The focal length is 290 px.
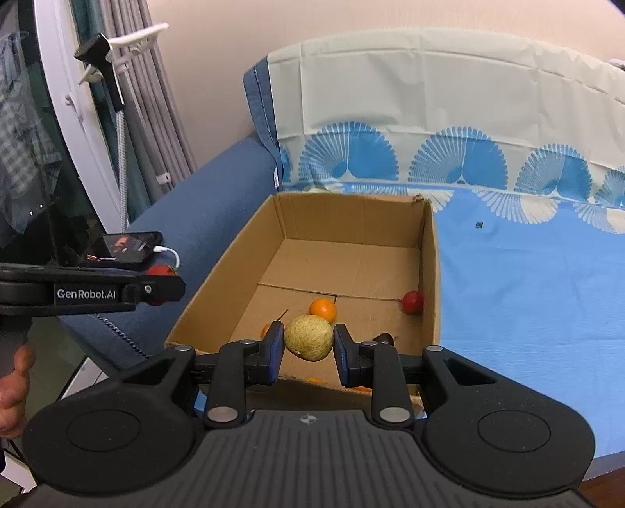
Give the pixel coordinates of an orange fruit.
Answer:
(323,310)

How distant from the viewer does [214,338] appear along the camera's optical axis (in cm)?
38.1

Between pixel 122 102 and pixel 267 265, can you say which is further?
pixel 122 102

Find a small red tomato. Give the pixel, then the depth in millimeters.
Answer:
(413,301), 393 millimeters

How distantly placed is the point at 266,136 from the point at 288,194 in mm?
331

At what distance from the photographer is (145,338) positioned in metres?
0.36

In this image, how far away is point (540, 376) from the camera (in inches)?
11.43

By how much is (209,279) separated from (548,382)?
49.6 cm

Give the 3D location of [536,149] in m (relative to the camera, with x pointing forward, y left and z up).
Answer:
(0.555, -0.597, 0.294)

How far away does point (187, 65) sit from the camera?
0.85 meters

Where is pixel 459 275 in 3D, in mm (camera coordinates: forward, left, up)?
(473, -266, -25)

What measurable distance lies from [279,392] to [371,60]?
0.73m

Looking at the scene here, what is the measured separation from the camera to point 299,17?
660mm

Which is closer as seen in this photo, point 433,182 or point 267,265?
point 267,265

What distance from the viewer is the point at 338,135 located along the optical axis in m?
0.70

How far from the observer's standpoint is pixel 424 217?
0.46 m

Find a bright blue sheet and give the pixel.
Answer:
(527, 281)

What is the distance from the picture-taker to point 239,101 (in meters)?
0.91

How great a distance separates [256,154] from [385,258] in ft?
1.48

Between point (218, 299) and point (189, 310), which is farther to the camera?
point (218, 299)
